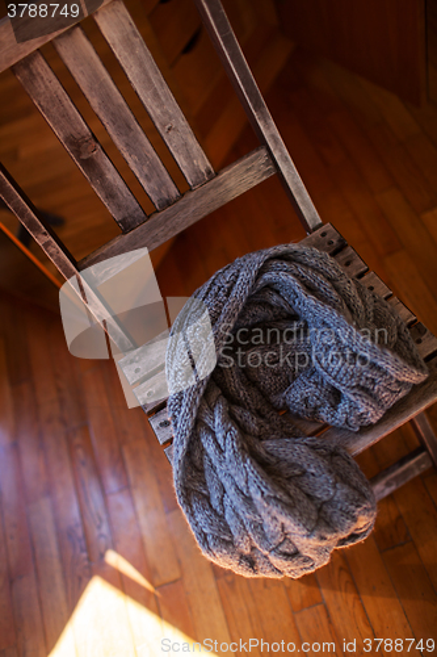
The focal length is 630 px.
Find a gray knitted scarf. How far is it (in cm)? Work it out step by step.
Position in the image: (274, 373)
Edges: (253, 576), (309, 250)
Size in pixels = sqrt((309 - 253)^2 + (576 - 250)^2) = 331 px
True size: about 45.8 cm
Depth = focal length * true size / size in pixels = 630 * 45.8 / 331 = 87.2 cm
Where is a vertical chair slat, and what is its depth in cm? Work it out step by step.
Position in the image: (78, 139)
Edges: (24, 59), (135, 225)
Size in pixels = sqrt((135 - 24)^2 + (225 - 59)^2) = 200 px
True size: about 29.3 cm
Depth = focal length * true size / size in pixels = 630 * 29.3 / 200 = 92.3 cm
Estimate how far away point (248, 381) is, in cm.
92.9
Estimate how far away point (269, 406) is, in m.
0.924
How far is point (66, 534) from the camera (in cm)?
138.1
